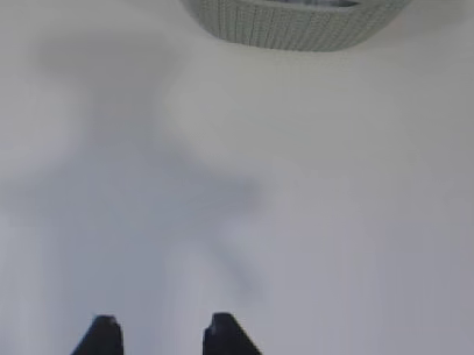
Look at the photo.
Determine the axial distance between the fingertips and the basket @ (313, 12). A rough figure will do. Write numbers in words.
Twenty-four centimetres.
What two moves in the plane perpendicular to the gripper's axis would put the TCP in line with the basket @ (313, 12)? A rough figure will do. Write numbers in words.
Right: nine centimetres, up: four centimetres.
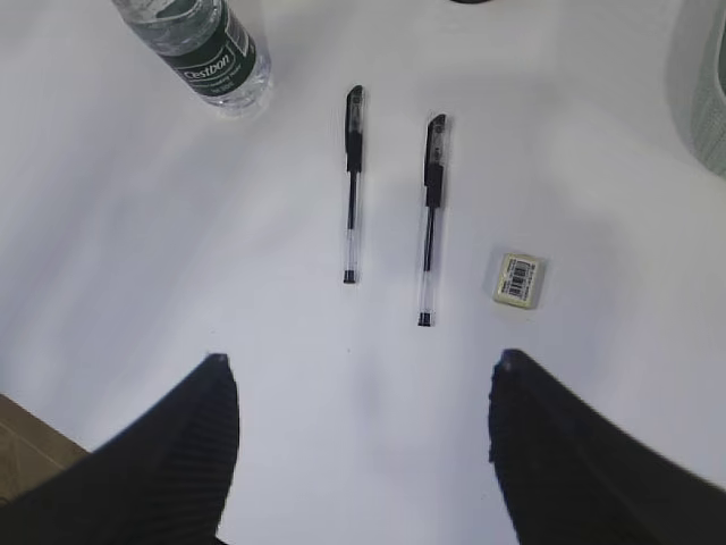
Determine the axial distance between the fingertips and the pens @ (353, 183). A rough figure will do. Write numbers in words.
Twenty-nine centimetres.
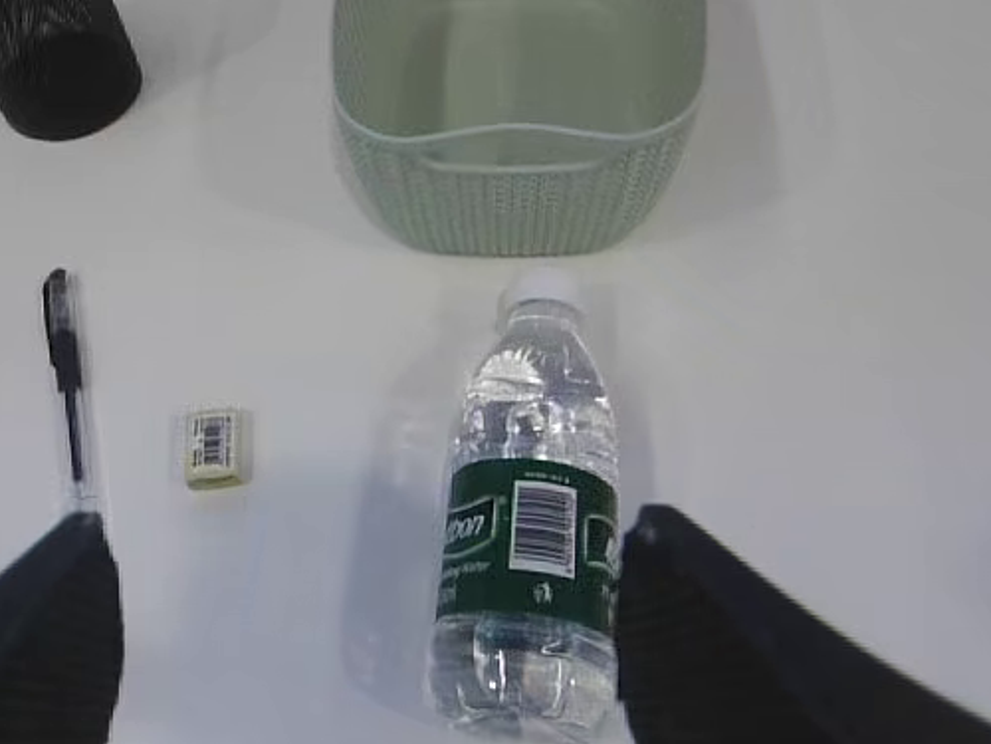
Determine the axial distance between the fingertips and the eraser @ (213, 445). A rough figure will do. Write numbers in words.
Twenty-five centimetres.
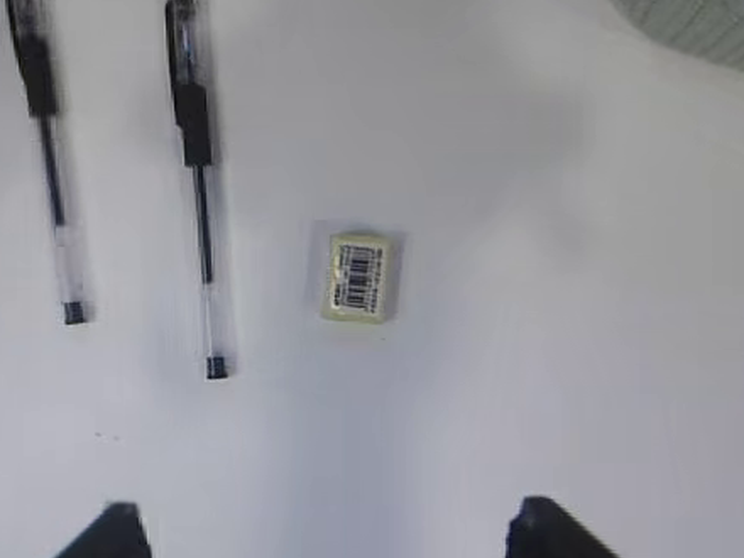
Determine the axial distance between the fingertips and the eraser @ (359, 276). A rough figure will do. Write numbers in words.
Nineteen centimetres.
